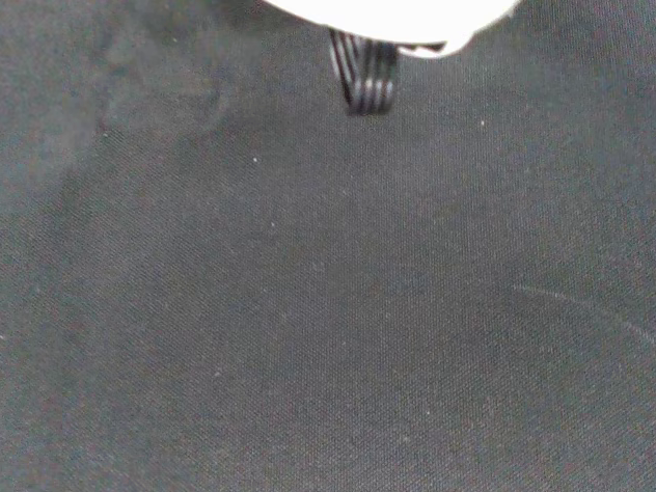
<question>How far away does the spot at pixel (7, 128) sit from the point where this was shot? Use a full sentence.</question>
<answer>From the lens, the spot at pixel (7, 128) is about 19.0 centimetres away.</answer>
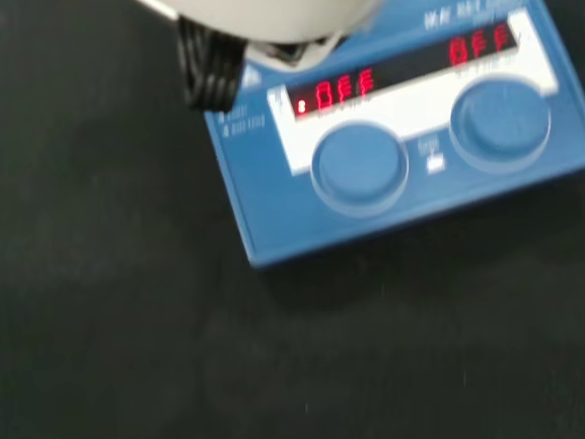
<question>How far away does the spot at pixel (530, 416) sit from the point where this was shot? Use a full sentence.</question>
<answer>From the lens, the spot at pixel (530, 416) is about 24.2 centimetres away.</answer>
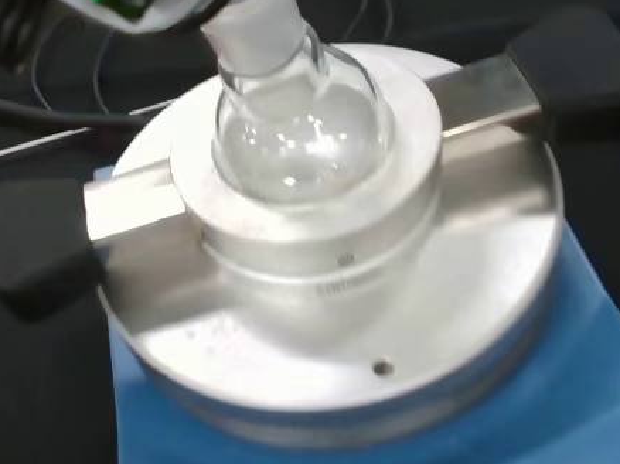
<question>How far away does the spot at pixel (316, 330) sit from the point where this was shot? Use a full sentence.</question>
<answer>From the lens, the spot at pixel (316, 330) is about 27.7 centimetres away.</answer>
